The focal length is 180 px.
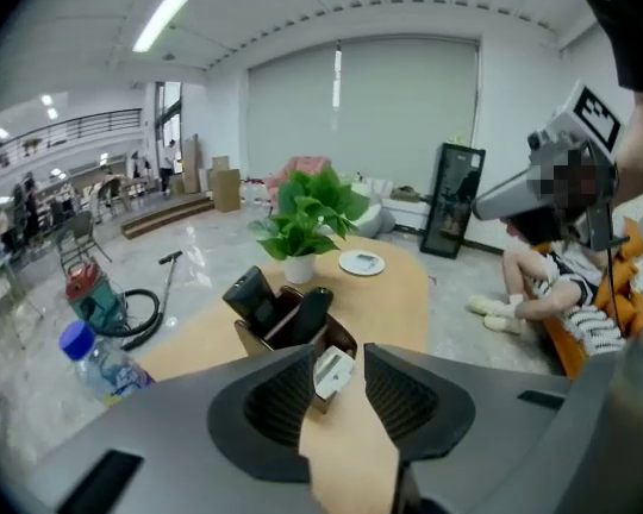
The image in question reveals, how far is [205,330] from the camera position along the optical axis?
1.158ft

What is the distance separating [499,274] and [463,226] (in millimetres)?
635

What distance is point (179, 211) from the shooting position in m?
2.734

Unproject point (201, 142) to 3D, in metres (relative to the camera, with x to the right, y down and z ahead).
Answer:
(-2.592, -2.428, 3.152)

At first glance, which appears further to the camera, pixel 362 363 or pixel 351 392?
pixel 362 363

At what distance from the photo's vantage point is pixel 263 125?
2.599 metres

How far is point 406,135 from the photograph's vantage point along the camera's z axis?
179.1 centimetres

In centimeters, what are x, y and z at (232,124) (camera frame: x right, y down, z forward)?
(-160.9, -233.0, 264.7)

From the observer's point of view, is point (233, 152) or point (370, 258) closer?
point (370, 258)

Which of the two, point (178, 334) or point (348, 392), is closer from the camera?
point (348, 392)

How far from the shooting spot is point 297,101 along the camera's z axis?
7.212 feet

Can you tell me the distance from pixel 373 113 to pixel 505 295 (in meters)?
2.438

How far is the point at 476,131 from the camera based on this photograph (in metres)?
1.329

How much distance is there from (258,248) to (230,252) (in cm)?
27.6

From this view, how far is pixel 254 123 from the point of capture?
2659 millimetres

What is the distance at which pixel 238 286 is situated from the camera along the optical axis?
7.03 inches

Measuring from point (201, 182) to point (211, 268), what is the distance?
3080 mm
